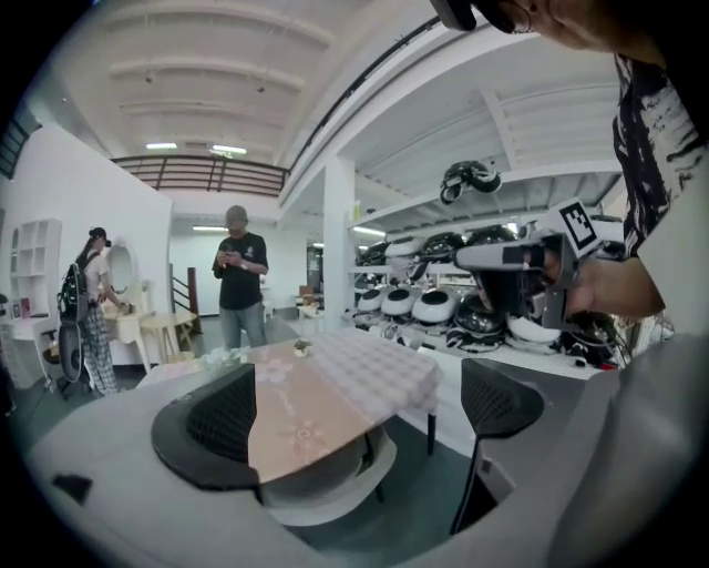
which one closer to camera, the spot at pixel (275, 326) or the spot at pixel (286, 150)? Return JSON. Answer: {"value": "spot at pixel (275, 326)"}
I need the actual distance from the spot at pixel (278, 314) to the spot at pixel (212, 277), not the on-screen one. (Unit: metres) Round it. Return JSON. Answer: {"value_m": 1.9}
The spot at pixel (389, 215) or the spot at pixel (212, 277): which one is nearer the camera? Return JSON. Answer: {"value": "spot at pixel (389, 215)"}
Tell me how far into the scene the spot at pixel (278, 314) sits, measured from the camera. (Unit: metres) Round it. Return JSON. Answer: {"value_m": 4.1}
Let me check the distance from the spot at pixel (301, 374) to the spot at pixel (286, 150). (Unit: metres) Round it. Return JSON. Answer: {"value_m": 5.8}
